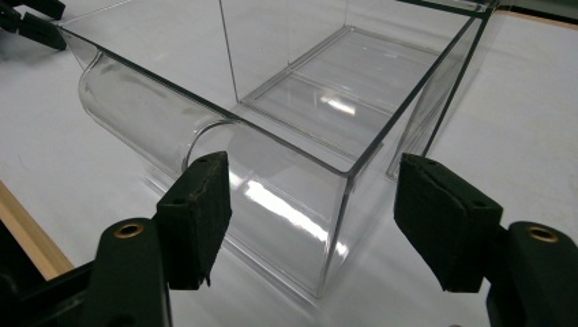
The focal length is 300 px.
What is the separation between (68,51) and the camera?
331 mm

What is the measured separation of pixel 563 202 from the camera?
7.33 inches

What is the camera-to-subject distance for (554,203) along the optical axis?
186 millimetres

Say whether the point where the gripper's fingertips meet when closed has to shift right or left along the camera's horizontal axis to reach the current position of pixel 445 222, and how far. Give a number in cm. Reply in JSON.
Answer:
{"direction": "right", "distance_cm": 3.2}

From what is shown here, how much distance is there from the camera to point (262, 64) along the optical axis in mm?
248

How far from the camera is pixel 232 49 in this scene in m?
0.219

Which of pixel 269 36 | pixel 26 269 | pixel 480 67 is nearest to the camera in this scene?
pixel 26 269

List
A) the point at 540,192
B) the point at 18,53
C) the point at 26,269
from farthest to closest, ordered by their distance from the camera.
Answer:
the point at 18,53, the point at 540,192, the point at 26,269

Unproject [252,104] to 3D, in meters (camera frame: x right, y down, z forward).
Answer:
(-0.031, -0.051, 0.256)

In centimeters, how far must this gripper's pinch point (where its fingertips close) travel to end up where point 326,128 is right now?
12.9

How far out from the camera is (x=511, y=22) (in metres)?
0.358

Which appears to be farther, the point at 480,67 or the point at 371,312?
the point at 480,67

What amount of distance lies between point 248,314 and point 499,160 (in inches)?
7.81

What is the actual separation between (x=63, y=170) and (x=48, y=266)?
76 mm

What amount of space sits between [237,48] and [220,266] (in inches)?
6.07

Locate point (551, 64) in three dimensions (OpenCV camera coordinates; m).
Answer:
(0.262, -0.098, 0.294)

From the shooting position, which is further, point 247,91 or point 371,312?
point 247,91

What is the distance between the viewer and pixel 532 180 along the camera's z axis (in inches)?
7.80

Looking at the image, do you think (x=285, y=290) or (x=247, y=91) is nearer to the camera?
(x=285, y=290)

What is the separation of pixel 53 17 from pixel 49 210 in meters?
0.329

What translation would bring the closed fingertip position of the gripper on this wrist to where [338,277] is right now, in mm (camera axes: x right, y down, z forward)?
(18, 54, 45)

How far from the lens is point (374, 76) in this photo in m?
0.281

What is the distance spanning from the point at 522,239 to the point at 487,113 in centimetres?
22.3

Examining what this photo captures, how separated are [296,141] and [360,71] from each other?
11.3cm

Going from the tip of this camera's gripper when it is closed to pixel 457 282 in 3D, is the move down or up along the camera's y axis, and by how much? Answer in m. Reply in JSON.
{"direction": "down", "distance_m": 0.024}

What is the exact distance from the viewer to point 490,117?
0.793 feet

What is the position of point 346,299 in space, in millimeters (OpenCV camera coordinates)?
(30, 69, 150)
